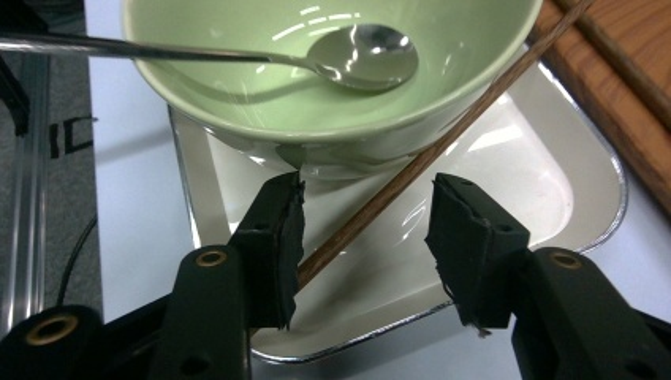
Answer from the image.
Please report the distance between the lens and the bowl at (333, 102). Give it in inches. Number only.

5.8

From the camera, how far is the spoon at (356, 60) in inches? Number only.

5.2

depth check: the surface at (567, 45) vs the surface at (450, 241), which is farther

surface at (567, 45)

